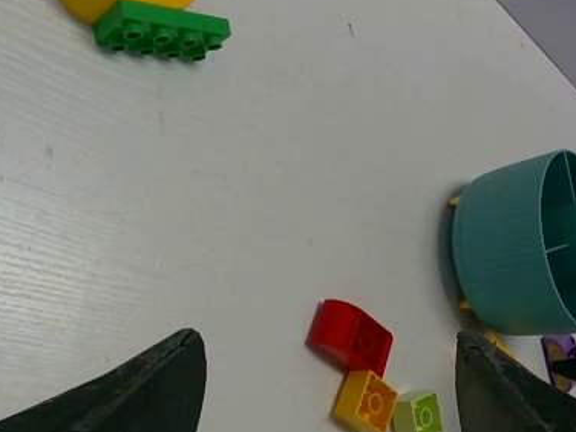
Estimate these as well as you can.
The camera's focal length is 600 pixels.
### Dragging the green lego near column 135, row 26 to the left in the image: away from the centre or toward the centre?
Away from the centre.

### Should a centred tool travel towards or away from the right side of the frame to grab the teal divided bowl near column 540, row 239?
Towards.

